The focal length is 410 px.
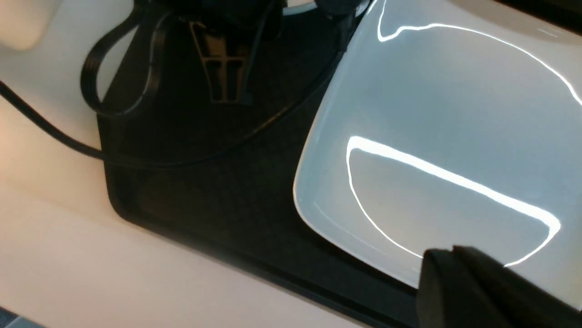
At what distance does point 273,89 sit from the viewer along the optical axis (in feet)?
1.164

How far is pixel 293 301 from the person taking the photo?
1.085 feet

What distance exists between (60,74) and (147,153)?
109mm

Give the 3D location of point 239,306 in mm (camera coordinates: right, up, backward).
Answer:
(-48, -108, -332)

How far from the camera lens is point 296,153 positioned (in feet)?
1.136

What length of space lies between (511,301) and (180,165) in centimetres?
30.0

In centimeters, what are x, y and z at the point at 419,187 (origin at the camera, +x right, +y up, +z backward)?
(9.9, -1.3, -33.9)

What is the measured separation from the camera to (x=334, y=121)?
0.349 m

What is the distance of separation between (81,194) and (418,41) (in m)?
0.315

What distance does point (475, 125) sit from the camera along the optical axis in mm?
345

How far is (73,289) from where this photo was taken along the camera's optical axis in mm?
338

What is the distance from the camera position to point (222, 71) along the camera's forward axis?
0.867 feet

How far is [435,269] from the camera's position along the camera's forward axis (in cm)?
9.7

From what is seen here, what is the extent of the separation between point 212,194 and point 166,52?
12.8cm
